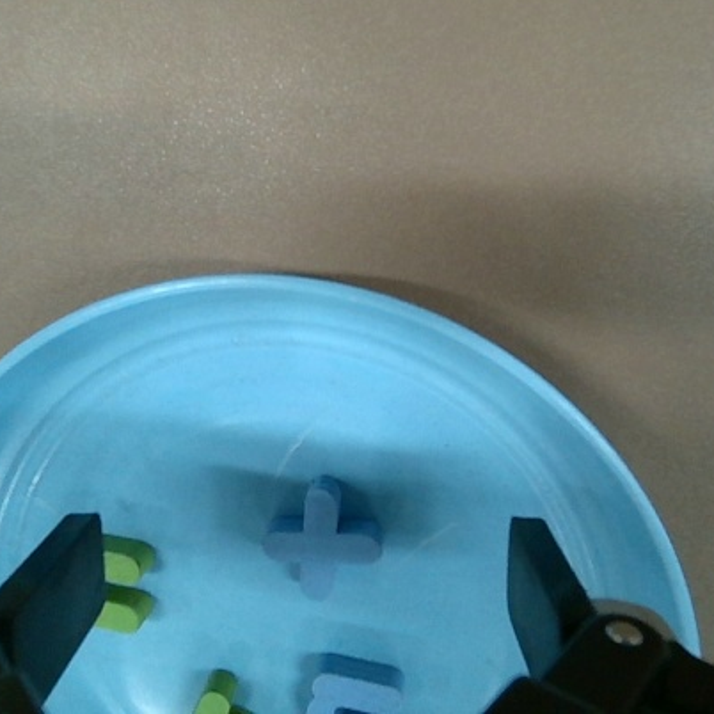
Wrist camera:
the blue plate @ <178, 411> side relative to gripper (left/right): Left.
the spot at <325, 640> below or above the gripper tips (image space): Below.
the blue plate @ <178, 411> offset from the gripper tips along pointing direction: 0.018 m.
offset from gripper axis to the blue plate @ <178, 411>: Left: 0.034 m; up: 0.030 m.
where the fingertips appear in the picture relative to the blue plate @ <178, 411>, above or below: Below.
